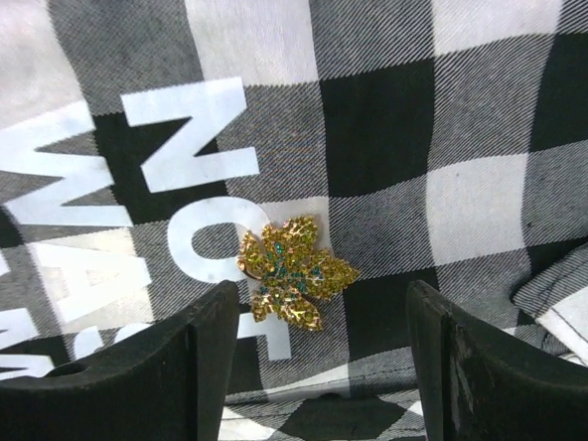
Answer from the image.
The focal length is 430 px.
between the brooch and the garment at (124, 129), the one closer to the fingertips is the brooch.
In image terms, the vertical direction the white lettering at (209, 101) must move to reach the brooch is down.
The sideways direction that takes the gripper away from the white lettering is right.
